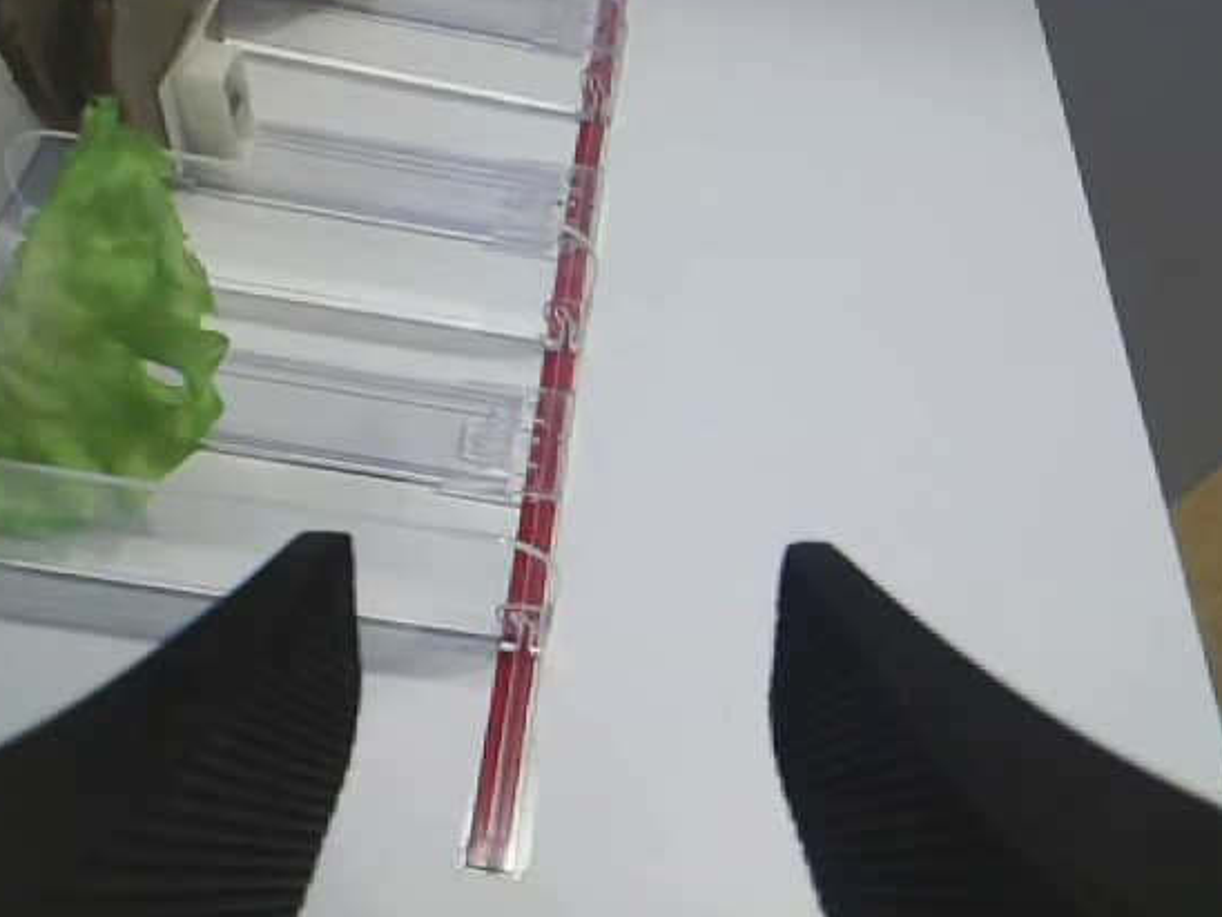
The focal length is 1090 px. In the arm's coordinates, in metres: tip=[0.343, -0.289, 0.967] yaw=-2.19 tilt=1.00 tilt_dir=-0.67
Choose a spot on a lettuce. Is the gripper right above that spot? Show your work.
Lettuce: pixel (88, 362)
Where the gripper would land: (513, 892)
Gap right in the image: about -0.114 m
Gap up in the image: about 0.109 m
Image right, in the arm's axes = (cos(yaw), sin(yaw)) = (cos(-2.19), sin(-2.19)) = (-0.580, -0.814)
Image up, in the arm's axes = (-sin(yaw), cos(yaw)) = (0.814, -0.580)
Move = gap right * image right + gap up * image up = -0.114 * (-0.580, -0.814) + 0.109 * (0.814, -0.580) = (0.155, 0.030) m
Target = tip + move = (0.343, -0.289) + (0.155, 0.030) = (0.498, -0.259) m
Distance to move = sqrt(0.155^2 + 0.030^2) = 0.158 m
Lined up (within 0.02 m)? 0.158 >= 0.02, so no
